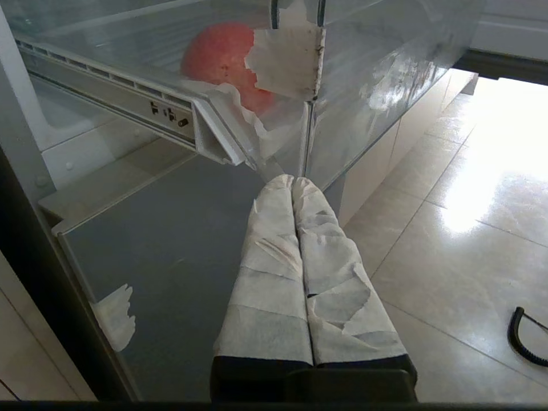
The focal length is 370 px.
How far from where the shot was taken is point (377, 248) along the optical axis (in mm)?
1441

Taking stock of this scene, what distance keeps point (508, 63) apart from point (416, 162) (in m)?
1.416

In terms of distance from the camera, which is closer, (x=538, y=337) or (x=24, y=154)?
(x=24, y=154)

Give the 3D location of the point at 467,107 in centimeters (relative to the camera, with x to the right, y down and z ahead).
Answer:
(118.6, -60.1, 232.4)

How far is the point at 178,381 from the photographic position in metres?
0.575

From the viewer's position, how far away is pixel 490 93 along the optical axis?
2.474 metres

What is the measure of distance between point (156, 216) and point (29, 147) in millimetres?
131

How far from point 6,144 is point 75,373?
0.376m

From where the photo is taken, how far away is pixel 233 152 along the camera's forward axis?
245 millimetres

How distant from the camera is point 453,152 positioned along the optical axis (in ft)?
6.395

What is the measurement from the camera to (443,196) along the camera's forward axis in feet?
5.517

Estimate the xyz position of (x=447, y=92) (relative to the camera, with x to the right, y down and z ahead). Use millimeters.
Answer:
(929, -606, 2030)

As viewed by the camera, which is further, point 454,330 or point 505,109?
point 505,109

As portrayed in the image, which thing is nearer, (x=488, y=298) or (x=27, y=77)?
(x=27, y=77)

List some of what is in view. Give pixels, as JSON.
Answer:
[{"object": "black cable", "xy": [518, 340]}]

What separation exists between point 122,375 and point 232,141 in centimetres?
39.8

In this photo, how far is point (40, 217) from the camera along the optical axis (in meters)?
0.345

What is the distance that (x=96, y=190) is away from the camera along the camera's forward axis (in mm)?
353
